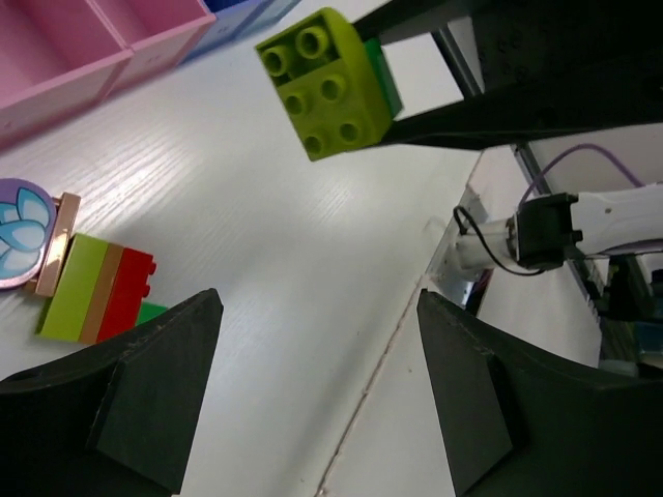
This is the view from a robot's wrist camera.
Prompt: State which way the long green brick at (67, 308) must move sideways for it to be horizontally centred in the photo.
Response: Right

Prompt: Given the location of the long green brick at (67, 308), what camera-frame translation (left/right, up/down, forward/back) would bring the red lego at (137, 264) to it?
Response: Left 2.6 centimeters; down 2.4 centimeters; back 3.1 centimeters

